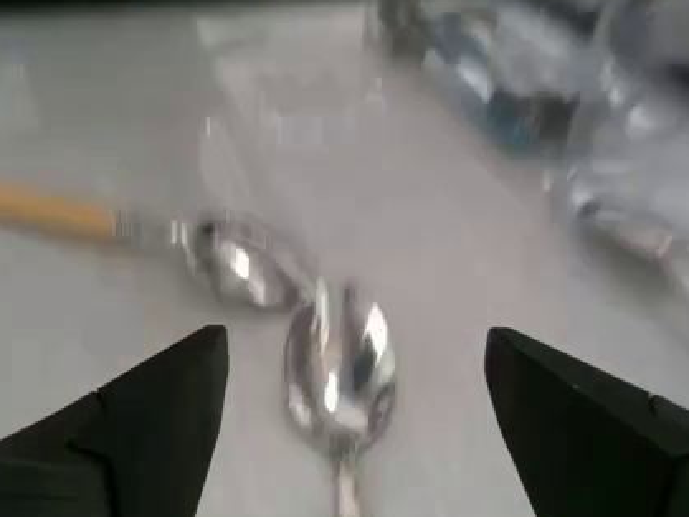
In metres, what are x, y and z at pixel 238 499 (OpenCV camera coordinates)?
(-0.035, 0.080, 0.174)

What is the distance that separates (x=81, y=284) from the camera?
0.773 ft

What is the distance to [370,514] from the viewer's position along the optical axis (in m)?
0.176

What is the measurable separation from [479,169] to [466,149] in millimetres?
23

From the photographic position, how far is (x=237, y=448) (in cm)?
18.7

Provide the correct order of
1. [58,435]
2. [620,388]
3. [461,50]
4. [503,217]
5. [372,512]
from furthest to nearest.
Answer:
1. [461,50]
2. [503,217]
3. [372,512]
4. [620,388]
5. [58,435]

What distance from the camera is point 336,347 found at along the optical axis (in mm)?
223

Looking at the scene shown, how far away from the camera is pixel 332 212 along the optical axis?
0.289 m

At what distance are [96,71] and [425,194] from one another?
0.270 m

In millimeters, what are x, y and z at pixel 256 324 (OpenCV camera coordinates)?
(-38, 29, 228)

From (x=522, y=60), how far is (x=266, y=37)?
0.213 m

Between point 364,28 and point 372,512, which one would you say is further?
point 364,28

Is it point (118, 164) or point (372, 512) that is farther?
point (118, 164)

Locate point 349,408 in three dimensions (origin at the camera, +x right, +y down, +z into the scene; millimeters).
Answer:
(2, 57, 203)

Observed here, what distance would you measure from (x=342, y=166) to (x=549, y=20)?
1.078 feet

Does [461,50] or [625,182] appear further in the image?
[461,50]

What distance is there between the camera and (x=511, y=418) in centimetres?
9.6

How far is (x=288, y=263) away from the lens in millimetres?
257

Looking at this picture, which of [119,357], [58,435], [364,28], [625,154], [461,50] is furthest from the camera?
[364,28]

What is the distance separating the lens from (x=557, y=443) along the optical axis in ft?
0.272

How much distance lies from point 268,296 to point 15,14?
0.409 m

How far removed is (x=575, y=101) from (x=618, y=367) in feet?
0.784

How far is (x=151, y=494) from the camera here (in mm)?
66
